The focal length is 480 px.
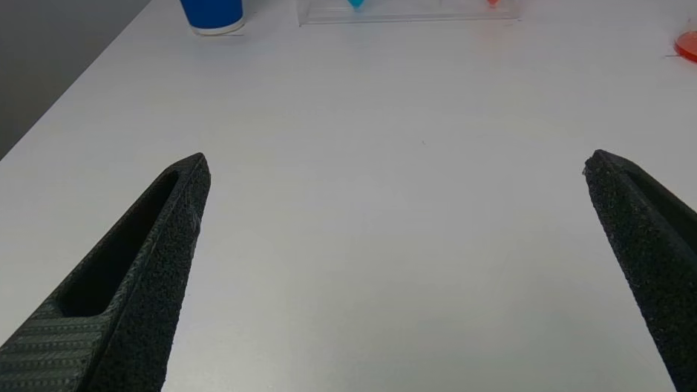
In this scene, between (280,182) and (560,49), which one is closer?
(280,182)

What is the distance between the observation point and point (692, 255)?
82mm

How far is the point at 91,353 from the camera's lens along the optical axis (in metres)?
0.069

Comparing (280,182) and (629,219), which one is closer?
(629,219)

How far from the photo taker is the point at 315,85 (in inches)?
16.65

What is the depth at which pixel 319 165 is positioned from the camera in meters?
0.341

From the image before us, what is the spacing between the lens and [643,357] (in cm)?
22.4

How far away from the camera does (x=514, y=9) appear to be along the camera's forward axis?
1.638ft

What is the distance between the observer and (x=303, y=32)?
503 millimetres

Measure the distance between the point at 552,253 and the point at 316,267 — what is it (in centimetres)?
13.6

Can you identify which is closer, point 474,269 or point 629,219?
point 629,219

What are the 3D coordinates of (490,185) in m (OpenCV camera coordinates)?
(0.094, -0.007, 0.315)

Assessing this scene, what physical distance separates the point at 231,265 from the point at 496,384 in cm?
15.6

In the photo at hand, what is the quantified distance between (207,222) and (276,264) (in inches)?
2.36

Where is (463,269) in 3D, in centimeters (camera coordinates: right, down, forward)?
(6.5, 4.1, 26.8)

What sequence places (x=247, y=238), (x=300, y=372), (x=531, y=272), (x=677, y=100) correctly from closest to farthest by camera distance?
1. (x=300, y=372)
2. (x=531, y=272)
3. (x=247, y=238)
4. (x=677, y=100)

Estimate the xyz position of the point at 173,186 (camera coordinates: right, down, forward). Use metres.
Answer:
(-0.038, -0.002, 0.106)

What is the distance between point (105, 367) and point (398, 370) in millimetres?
179

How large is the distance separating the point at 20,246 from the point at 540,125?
0.366m

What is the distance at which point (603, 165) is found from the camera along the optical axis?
0.369ft

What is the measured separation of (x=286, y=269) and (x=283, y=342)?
0.046 m

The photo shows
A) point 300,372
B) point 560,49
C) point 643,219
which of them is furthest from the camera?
point 560,49

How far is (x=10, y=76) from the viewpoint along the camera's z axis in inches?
32.93
